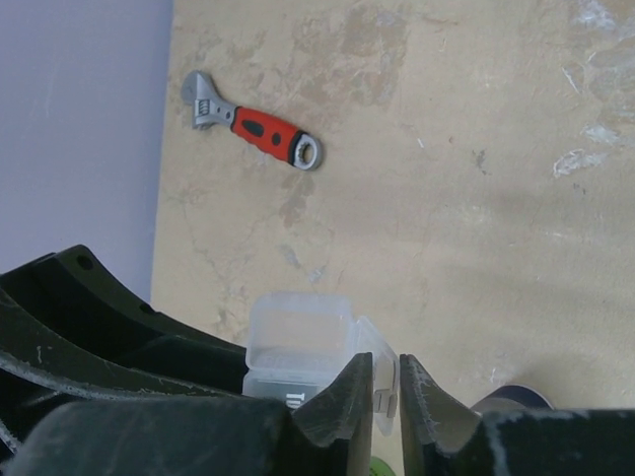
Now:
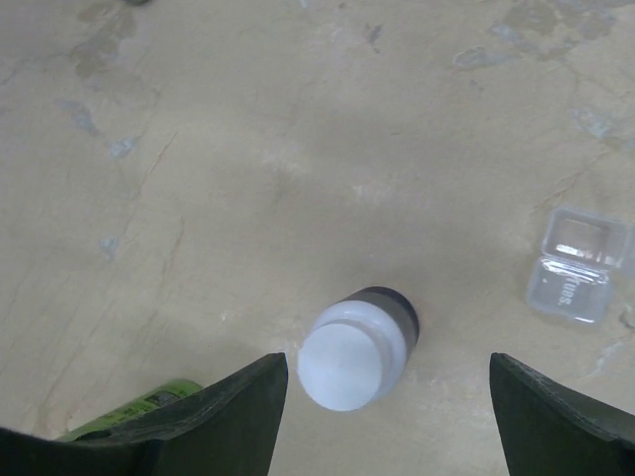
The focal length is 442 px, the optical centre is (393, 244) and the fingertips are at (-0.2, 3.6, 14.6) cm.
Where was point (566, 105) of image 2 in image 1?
out of view
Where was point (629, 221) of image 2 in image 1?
out of view
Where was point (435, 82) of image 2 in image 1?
[539, 192]
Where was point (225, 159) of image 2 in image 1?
[382, 278]
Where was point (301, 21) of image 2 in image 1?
[422, 159]
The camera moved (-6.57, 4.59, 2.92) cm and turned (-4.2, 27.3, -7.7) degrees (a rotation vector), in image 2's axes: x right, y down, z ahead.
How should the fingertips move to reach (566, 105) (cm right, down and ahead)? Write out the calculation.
Match in image 1: out of view, so can't triangulate
Estimated depth ≈ 25.4 cm
Right of the camera = (x − centre x) × depth / focal length = (566 − 393) × 25.4 / 442 = 9.9 cm
Down from the camera = (y − centre y) × depth / focal length = (105 − 244) × 25.4 / 442 = -8.0 cm
From the fingertips = (right, down, depth) − fingertips = (9.9, -8.0, 25.4) − (-0.2, 3.6, 14.6) = (10.1, -11.6, 10.8) cm
Between the fingers? no
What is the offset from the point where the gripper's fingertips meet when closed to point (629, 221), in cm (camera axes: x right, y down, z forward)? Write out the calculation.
Match in image 1: out of view, so can't triangulate
Estimated depth ≈ 24.9 cm
Right of the camera = (x − centre x) × depth / focal length = (629 − 393) × 24.9 / 442 = 13.3 cm
Down from the camera = (y − centre y) × depth / focal length = (221 − 244) × 24.9 / 442 = -1.3 cm
From the fingertips = (right, down, depth) − fingertips = (13.3, -1.3, 24.9) − (-0.2, 3.6, 14.6) = (13.5, -4.9, 10.3) cm
Between the fingers? no
